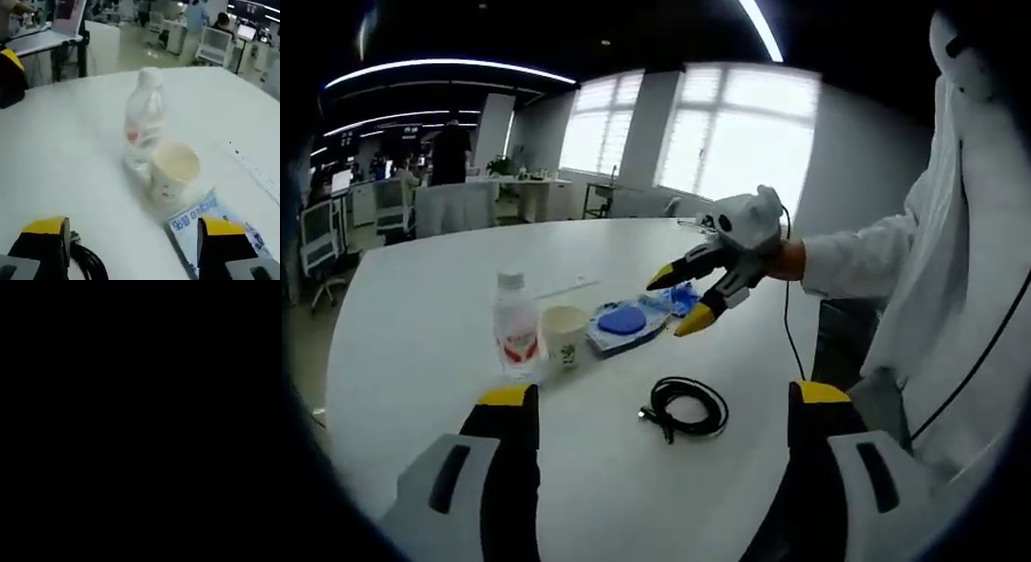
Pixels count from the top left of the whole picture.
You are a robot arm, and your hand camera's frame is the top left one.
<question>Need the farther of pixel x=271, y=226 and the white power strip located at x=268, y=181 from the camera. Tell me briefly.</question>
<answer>That would be the white power strip located at x=268, y=181.</answer>
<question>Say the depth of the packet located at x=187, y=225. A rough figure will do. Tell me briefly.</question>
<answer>Somewhere near 24 cm.</answer>
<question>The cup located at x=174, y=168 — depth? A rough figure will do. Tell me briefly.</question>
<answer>24 cm or so.</answer>
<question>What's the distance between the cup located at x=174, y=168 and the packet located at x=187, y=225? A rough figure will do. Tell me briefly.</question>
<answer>Approximately 9 cm.</answer>
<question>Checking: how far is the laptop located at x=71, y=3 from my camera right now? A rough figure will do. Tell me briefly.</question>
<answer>Depth: 52 cm.</answer>
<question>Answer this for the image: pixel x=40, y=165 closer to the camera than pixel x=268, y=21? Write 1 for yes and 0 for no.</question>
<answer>1</answer>
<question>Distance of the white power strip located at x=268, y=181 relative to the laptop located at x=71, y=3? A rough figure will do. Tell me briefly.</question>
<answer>Around 83 cm.</answer>
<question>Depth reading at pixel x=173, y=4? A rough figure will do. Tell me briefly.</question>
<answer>The camera is 385 cm from pixel x=173, y=4.</answer>
